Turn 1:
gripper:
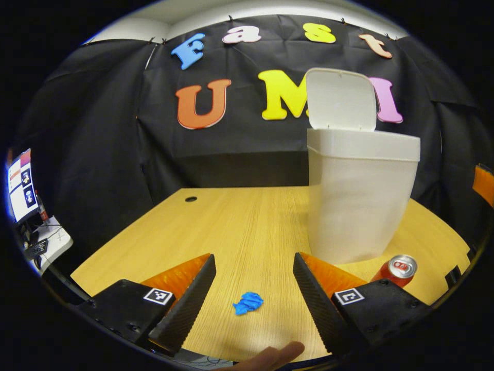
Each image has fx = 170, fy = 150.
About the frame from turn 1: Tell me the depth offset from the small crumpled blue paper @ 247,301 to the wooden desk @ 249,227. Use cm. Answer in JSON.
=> {"estimate_cm": 22.2}
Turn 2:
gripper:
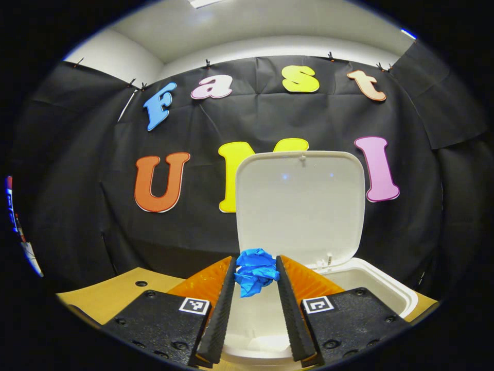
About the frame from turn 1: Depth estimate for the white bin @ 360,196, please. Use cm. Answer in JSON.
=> {"estimate_cm": 19.5}
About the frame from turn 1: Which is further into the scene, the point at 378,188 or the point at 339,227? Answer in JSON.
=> {"estimate": "point at 339,227"}
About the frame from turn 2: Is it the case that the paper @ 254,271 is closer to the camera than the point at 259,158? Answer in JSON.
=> {"estimate": true}
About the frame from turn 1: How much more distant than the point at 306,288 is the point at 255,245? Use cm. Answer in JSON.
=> {"estimate_cm": 24.7}
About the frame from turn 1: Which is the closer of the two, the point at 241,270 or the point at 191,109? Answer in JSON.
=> {"estimate": "point at 241,270"}
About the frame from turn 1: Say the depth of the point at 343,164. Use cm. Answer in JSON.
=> {"estimate_cm": 18.5}
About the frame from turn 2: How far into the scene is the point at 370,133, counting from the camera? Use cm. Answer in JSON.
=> {"estimate_cm": 53.4}
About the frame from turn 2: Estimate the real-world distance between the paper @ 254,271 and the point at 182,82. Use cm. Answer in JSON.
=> {"estimate_cm": 107.0}
